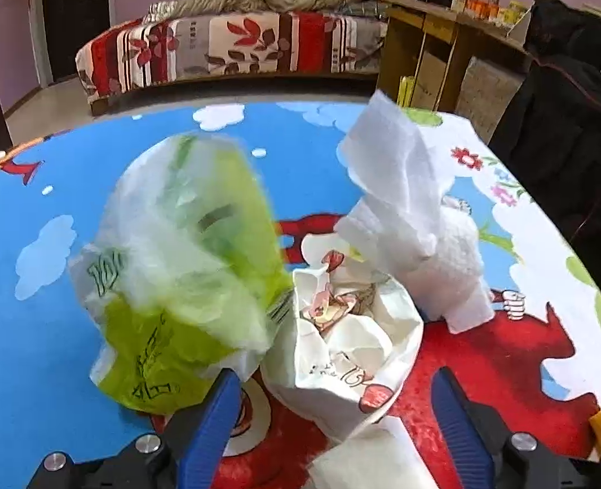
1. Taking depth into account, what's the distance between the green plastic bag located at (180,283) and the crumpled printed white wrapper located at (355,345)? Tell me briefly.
It comes to 7.6 centimetres.
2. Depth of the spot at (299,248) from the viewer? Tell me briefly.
Roughly 21.3 centimetres from the viewpoint.
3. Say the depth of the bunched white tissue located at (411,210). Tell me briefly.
Somewhere near 14.7 centimetres.
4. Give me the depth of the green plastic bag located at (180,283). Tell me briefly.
Its depth is about 9.1 centimetres.
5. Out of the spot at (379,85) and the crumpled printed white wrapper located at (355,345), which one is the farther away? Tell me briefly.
Farther: the spot at (379,85)
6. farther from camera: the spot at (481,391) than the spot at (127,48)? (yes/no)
no
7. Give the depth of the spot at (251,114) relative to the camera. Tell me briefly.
Approximately 36.1 centimetres.
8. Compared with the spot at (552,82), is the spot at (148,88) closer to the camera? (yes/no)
no
